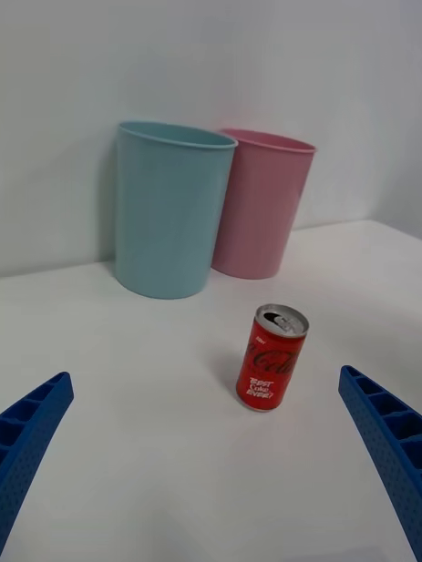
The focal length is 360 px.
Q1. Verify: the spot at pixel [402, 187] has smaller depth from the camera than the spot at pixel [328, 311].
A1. no

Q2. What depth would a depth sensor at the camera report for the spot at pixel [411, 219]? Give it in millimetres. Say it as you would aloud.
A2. one thousand two hundred two millimetres

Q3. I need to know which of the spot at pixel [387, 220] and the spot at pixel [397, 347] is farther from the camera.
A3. the spot at pixel [387, 220]

